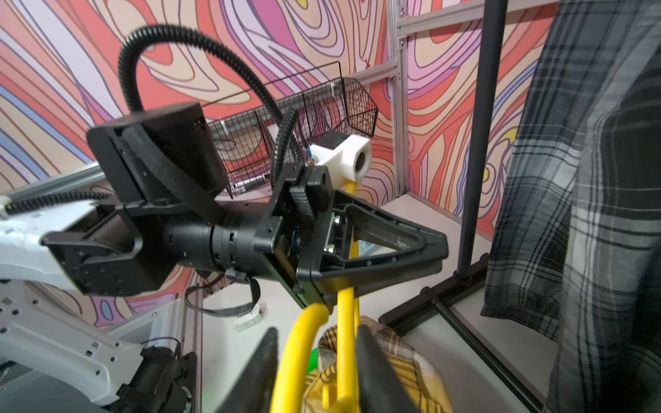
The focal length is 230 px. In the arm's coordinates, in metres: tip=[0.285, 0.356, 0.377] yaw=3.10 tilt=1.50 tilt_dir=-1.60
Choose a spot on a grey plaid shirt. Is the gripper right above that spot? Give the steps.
Grey plaid shirt: at (575, 276)
Where the gripper would land: (340, 376)
Error right in the picture ≈ 0.177 m
Error up in the picture ≈ 0.069 m
Picture right, in the arm's axes = (cos(yaw), sin(yaw)) = (cos(3.10), sin(3.10)) = (-0.999, 0.042)
Picture up, in the arm's axes = (-sin(yaw), cos(yaw)) = (-0.042, -0.999)
Move = error right * picture right + error up * picture up = 0.177 * (-0.999, 0.042) + 0.069 * (-0.042, -0.999) = (-0.180, -0.061) m
New position = tip + move = (0.285, 0.356) + (-0.180, -0.061) = (0.105, 0.295) m
Length of the move = sqrt((-0.180)^2 + (-0.061)^2) = 0.190 m
Lined up (within 0.02 m)? 0.190 >= 0.02, so no
